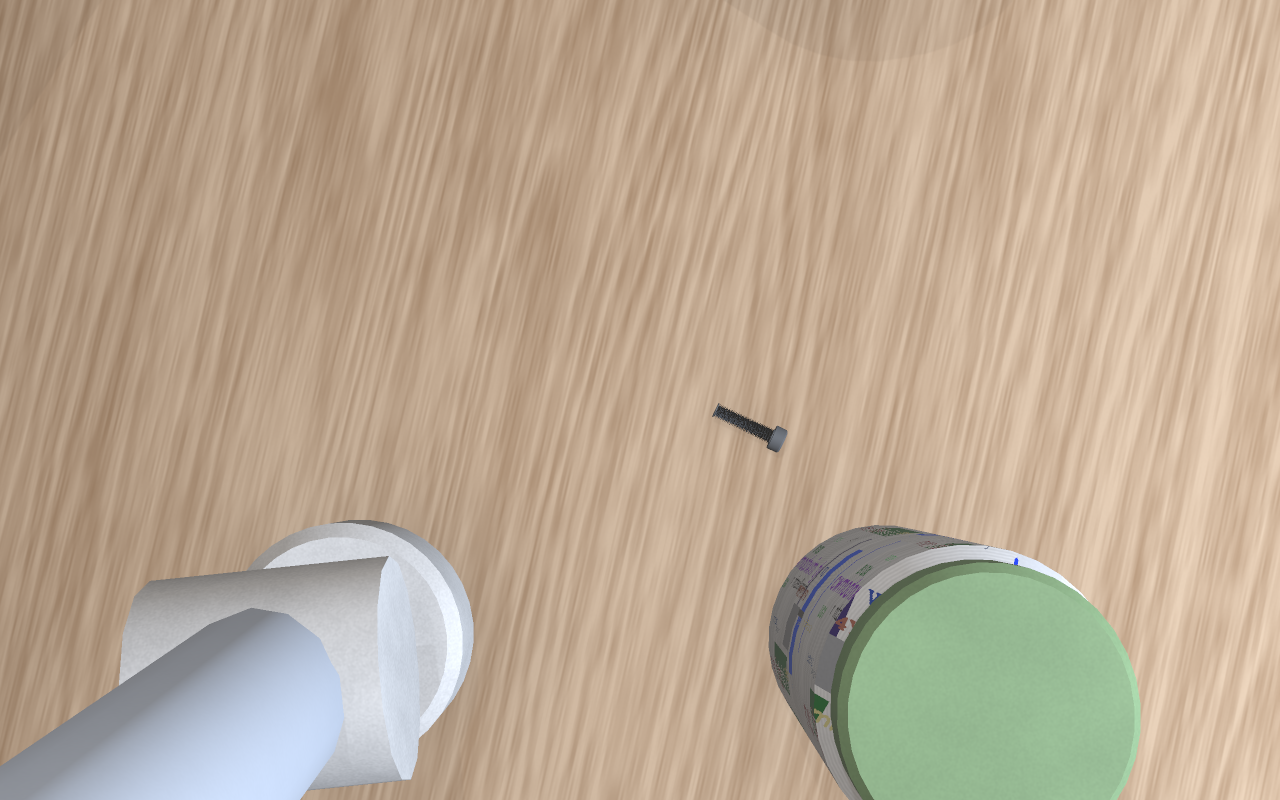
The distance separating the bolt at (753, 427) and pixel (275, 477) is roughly 15.0 centimeters.
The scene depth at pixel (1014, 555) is 32.9 centimeters.
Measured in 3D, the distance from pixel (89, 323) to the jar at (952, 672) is 29.4 centimeters.
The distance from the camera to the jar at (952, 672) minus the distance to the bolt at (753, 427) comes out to -14.2 centimeters.
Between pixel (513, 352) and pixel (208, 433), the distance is 9.9 centimeters.
